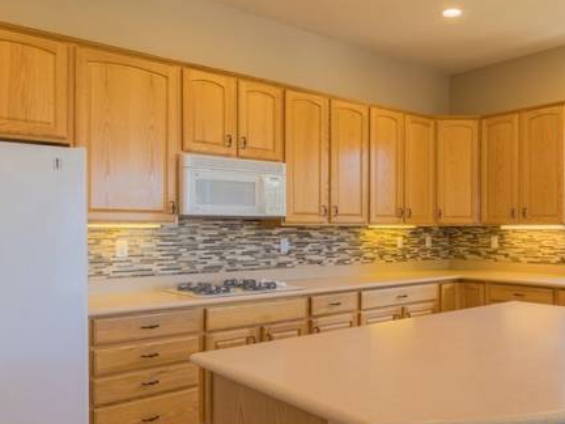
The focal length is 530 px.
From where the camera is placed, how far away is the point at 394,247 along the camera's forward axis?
16.0 feet

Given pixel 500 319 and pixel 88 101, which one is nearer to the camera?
pixel 500 319

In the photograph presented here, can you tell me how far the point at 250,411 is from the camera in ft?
5.10

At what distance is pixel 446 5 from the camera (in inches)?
142

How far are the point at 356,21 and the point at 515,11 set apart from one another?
3.80 ft

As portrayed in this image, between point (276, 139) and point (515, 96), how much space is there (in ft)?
7.84

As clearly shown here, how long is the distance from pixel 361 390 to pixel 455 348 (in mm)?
563

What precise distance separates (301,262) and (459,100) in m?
2.42

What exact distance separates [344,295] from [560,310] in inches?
62.9

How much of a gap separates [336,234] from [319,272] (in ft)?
1.21

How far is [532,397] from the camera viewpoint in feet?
3.83

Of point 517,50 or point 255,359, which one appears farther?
point 517,50

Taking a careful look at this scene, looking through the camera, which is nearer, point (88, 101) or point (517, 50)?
point (88, 101)

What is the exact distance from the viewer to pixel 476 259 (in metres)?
4.95

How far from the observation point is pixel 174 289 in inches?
138

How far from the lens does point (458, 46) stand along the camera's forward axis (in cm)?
442

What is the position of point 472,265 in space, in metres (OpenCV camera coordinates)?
(1.88, 0.52, 4.98)

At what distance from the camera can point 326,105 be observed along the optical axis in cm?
403

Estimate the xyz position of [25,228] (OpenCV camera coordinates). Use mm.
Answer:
(-1141, 81, 2584)

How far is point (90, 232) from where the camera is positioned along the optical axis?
336cm

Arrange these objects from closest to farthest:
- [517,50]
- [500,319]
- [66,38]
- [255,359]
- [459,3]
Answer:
[255,359] → [500,319] → [66,38] → [459,3] → [517,50]

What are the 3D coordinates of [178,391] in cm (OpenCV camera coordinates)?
(-56, 101, 301)

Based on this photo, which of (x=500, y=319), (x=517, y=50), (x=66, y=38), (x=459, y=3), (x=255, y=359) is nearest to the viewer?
(x=255, y=359)
